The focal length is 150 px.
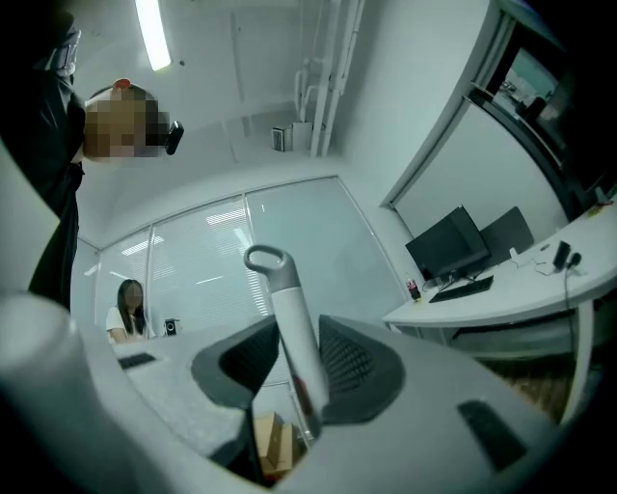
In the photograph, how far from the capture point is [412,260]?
4.039 feet

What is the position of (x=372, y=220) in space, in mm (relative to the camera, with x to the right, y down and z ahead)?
(681, -263, 1382)

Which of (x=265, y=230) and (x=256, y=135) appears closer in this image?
(x=265, y=230)

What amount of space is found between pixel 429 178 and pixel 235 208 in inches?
69.75

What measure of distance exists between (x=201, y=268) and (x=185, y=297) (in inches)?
10.72

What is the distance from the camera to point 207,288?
3.309 feet

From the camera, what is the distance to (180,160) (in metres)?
1.566

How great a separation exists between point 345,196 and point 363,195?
0.218 meters

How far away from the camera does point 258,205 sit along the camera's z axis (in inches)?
54.07

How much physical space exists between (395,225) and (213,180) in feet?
6.814

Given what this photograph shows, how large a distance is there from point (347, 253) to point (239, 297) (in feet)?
3.128

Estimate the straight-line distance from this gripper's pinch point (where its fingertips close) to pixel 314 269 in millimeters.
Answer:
1073

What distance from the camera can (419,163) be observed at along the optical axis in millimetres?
954

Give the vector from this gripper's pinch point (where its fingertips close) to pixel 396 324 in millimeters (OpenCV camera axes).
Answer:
(654, 498, 753)

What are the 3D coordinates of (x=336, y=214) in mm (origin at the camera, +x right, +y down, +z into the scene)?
(313, -314, 1398)

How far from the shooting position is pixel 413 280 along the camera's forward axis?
1007mm

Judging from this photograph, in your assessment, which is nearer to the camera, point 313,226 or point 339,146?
point 313,226

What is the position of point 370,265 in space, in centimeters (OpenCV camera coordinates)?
(57.8, 16.9, 121.5)

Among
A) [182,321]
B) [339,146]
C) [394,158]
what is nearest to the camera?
[182,321]

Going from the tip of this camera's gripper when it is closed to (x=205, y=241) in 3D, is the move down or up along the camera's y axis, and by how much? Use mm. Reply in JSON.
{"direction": "up", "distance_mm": 97}

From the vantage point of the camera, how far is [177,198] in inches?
51.38

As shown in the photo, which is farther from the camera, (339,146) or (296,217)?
(339,146)

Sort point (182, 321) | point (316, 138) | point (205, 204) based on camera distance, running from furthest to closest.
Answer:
1. point (316, 138)
2. point (205, 204)
3. point (182, 321)

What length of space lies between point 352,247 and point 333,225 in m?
0.273

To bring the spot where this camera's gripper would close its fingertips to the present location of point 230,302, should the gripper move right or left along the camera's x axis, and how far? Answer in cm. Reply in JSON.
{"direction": "left", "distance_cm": 55.3}

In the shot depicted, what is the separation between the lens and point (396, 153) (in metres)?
1.024

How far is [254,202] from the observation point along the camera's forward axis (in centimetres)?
138.3
